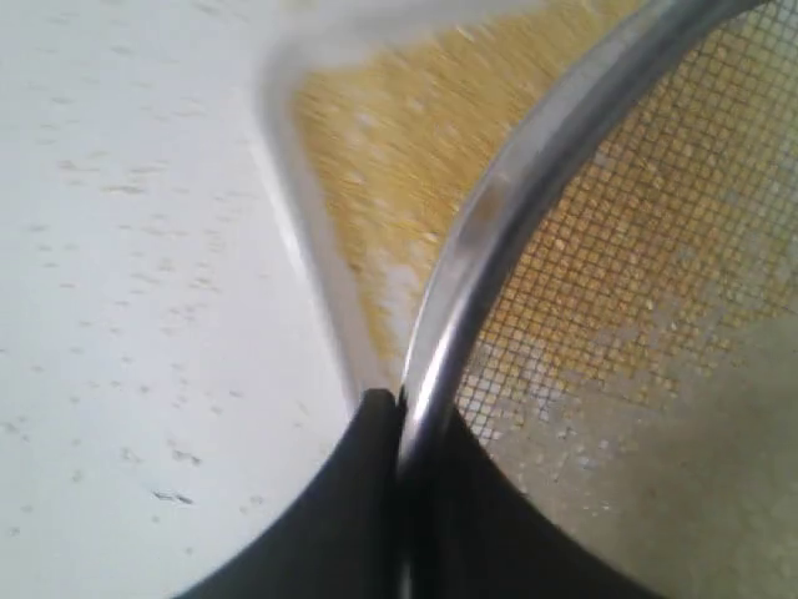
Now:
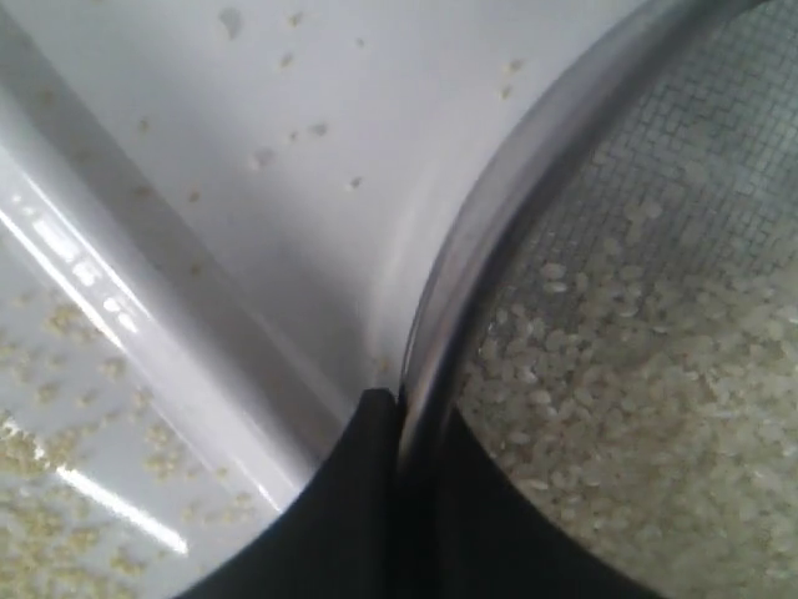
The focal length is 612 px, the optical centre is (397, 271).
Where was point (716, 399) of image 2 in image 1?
out of view
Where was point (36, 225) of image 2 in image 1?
out of view
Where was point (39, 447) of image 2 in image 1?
out of view
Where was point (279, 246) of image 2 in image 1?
out of view
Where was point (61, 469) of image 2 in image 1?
out of view
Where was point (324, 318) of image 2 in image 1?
out of view
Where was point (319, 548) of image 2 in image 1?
on the gripper
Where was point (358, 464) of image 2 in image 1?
on the gripper
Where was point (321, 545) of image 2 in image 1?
on the gripper
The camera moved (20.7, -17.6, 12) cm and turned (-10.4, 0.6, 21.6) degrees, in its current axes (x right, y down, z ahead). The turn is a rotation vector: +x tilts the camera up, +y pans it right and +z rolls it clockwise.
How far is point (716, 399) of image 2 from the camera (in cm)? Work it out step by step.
Same point in image 1: out of view, so can't triangulate
Depth by eye ≈ 13.8 cm
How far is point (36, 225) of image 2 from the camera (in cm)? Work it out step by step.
Same point in image 1: out of view, so can't triangulate
Depth by eye ≈ 11.3 cm
